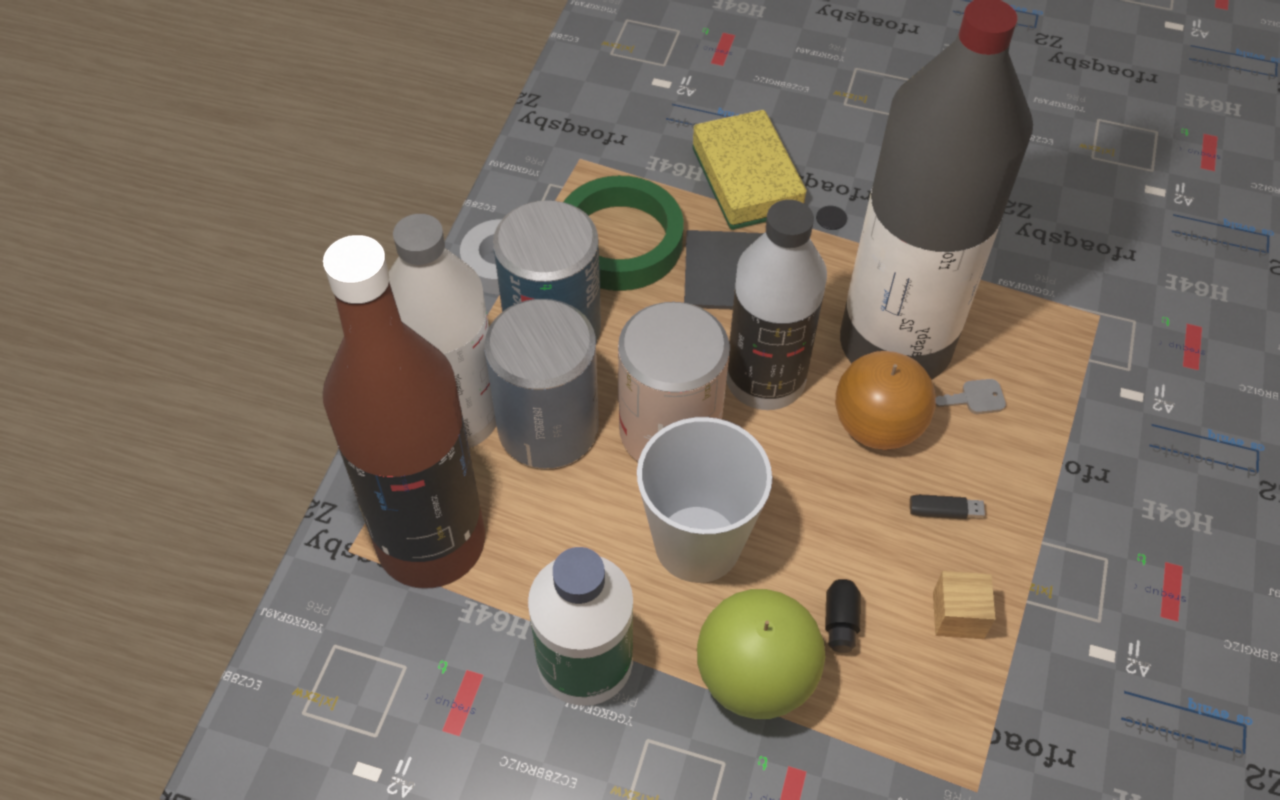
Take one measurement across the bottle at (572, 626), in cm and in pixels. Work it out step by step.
Actual span ≈ 5.9 cm
Edge pixels: (531, 626), (632, 626)
Span in pixels = 632 - 531 = 101 px
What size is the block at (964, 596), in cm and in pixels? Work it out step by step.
Actual span ≈ 4.3 cm
Edge pixels: (964, 572), (964, 637)
Span in pixels = 637 - 572 = 65 px
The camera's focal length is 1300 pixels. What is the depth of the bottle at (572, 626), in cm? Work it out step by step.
Distance = focal length * actual span / span in pixels = 1300 * 5.9 / 101 = 75.9 cm
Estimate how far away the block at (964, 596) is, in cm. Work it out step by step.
Distance = focal length * actual span / span in pixels = 1300 * 4.3 / 65 = 86.0 cm
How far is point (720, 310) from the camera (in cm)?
101.2
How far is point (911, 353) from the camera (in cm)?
93.8
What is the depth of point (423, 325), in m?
0.818
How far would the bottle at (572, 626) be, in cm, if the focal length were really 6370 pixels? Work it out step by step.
Distance = focal length * actual span / span in pixels = 6370 * 5.9 / 101 = 372.1 cm
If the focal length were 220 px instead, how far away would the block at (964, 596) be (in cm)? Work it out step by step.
Distance = focal length * actual span / span in pixels = 220 * 4.3 / 65 = 14.6 cm
